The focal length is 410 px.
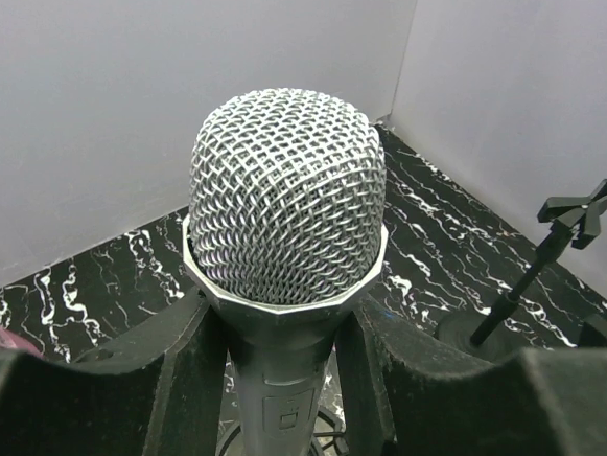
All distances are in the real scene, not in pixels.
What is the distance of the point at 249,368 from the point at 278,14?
67.1 centimetres

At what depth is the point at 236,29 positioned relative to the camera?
0.614m

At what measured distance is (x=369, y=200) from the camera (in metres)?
0.082

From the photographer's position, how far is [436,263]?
0.714 metres

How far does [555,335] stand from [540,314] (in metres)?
0.037

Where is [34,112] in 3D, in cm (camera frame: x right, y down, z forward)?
(-35.3, -15.2, 52.0)

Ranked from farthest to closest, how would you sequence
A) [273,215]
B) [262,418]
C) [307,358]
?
1. [262,418]
2. [307,358]
3. [273,215]

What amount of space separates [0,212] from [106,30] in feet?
1.006

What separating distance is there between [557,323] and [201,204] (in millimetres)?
717

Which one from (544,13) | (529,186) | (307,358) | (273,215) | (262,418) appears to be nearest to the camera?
(273,215)

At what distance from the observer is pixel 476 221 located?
778 millimetres

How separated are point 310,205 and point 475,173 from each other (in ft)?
2.733

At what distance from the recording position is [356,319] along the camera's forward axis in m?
0.101

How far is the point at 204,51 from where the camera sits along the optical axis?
605 mm

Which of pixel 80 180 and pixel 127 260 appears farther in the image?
pixel 127 260

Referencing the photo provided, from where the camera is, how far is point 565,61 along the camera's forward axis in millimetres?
603

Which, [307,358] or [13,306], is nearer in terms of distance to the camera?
[307,358]

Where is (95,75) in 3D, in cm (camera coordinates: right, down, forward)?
(-27.9, -20.4, 53.6)

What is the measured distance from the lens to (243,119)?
3.20 inches

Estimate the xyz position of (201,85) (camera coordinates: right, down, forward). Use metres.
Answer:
(-0.162, -0.225, 0.640)

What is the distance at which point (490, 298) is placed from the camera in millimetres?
672

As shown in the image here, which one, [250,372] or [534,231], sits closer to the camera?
[250,372]

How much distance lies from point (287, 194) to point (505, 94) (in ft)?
2.464
